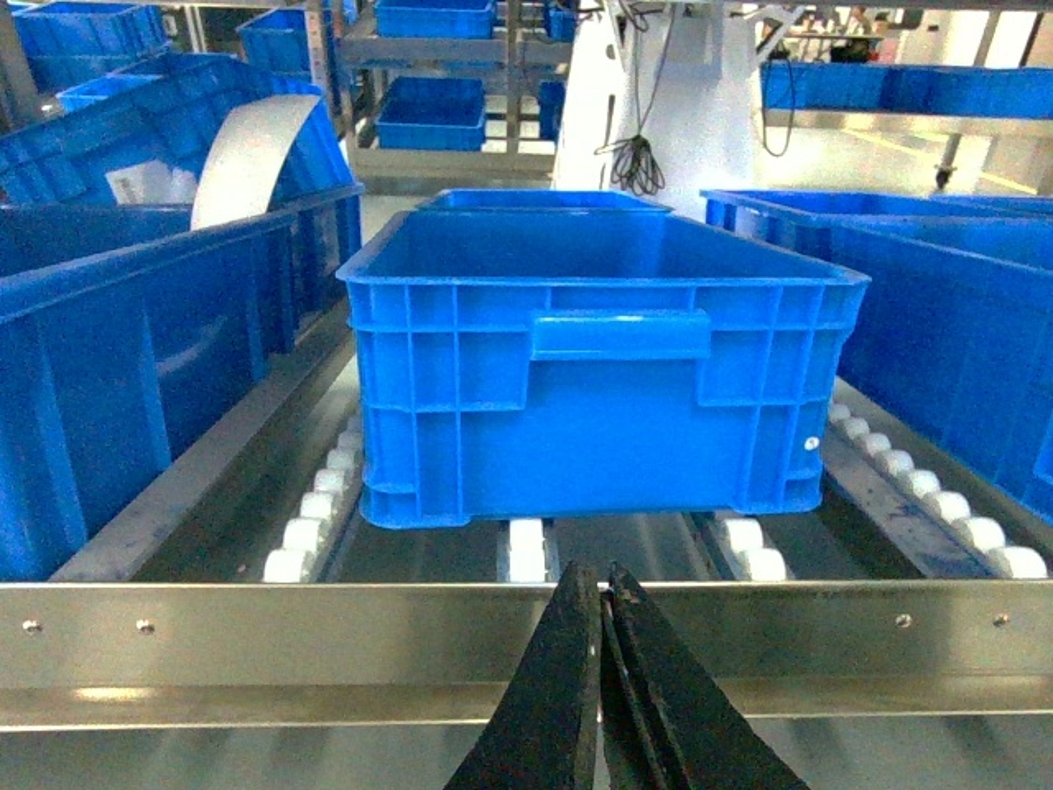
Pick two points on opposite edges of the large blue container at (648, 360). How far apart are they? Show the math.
Actual size ≈ 29.2 cm
Edge pixels: (361, 371), (838, 353)
Apparent size = √((838 − 361)² + (371 − 353)²) = 477 px
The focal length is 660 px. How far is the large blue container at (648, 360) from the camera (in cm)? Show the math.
Depth = focal length × actual size ÷ apparent size = 660 × 29.2 ÷ 477 = 40.4 cm
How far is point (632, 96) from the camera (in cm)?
147.4
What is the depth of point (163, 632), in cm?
35.1
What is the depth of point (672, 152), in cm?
154.3
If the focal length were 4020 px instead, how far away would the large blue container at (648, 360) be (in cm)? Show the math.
Depth = focal length × actual size ÷ apparent size = 4020 × 29.2 ÷ 477 = 246.1 cm
